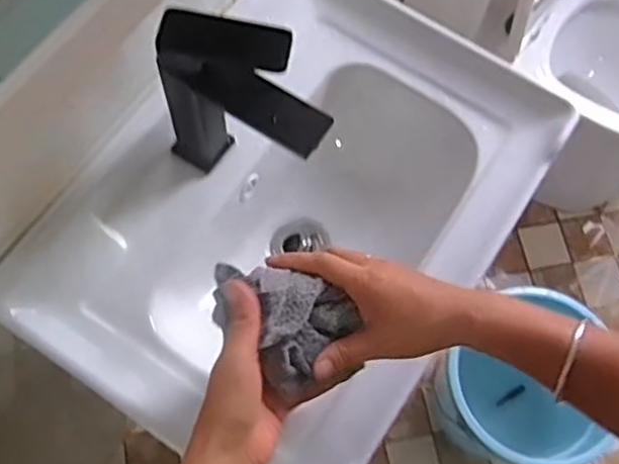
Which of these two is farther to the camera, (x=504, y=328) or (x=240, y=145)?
(x=240, y=145)

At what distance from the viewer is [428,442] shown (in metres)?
1.374

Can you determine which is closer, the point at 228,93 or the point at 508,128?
the point at 228,93

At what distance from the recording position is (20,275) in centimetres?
58.9

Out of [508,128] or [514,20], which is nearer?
[508,128]

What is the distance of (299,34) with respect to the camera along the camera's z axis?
2.396 ft

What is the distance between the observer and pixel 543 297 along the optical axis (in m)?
1.212

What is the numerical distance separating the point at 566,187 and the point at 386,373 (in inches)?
47.40

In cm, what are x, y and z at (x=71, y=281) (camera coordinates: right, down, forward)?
(-22.1, 4.7, 61.2)

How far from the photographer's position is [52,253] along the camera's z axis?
1.990 ft

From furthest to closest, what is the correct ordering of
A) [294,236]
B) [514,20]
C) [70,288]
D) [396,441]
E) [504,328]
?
[396,441], [514,20], [294,236], [70,288], [504,328]

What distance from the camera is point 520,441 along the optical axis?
109.4cm

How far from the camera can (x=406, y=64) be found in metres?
0.719

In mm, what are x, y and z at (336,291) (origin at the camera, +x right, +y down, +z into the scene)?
(19, 45, 496)

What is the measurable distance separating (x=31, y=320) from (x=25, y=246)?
0.073 m

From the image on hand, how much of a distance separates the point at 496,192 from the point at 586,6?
3.002ft

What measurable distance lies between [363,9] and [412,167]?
18.2 cm

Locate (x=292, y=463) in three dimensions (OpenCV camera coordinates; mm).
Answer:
(-15, 198, 565)

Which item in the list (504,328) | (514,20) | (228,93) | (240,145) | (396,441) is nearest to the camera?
(504,328)

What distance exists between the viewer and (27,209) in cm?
59.1

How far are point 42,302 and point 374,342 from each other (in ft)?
1.013

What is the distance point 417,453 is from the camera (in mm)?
1364

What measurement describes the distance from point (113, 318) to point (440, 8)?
849 millimetres
